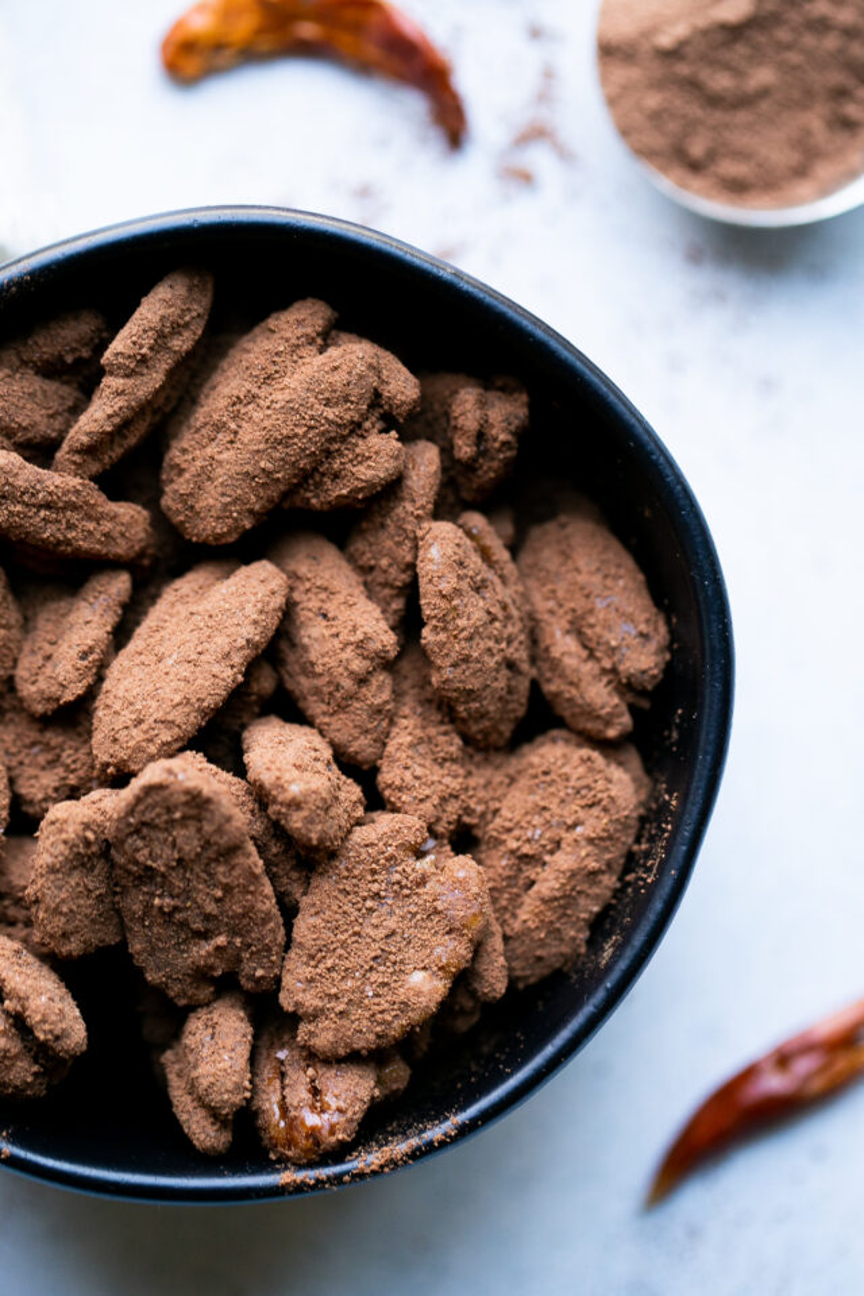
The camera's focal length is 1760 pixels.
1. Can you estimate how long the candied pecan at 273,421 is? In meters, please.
Approx. 0.031 metres.
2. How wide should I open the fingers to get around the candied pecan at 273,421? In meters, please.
Approx. 0.016 metres.
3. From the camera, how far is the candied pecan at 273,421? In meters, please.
Approx. 0.205 metres.
